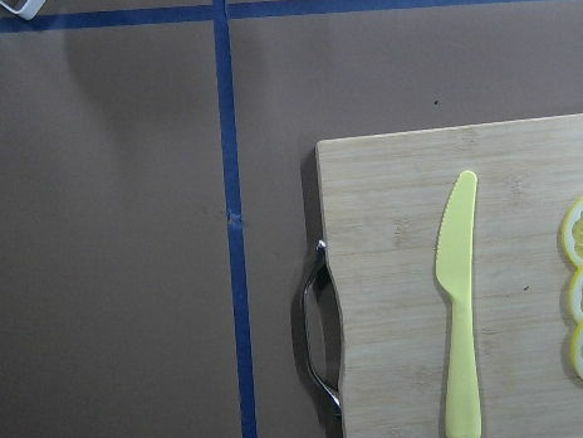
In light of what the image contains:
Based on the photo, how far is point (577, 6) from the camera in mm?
371

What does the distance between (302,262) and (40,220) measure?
0.555 ft

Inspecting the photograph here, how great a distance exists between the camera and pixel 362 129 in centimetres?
37.6

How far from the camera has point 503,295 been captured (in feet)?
1.185

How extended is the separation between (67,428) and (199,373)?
91 millimetres

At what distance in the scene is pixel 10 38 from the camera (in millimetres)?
381

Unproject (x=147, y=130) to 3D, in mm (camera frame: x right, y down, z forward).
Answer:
(-92, -57, 380)

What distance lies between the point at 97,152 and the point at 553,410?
1.094ft

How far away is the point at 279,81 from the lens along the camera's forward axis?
0.377m

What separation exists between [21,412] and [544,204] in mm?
358

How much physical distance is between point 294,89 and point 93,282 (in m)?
0.179

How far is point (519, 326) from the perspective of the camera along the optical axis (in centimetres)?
36.1

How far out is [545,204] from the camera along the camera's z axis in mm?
360

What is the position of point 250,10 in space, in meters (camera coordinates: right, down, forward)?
(-0.026, -0.134, 0.377)

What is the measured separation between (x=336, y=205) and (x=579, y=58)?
187mm

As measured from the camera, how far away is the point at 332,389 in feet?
1.228

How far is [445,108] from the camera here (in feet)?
1.229

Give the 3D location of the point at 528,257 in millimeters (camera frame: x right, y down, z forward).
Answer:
(149, 24, 360)
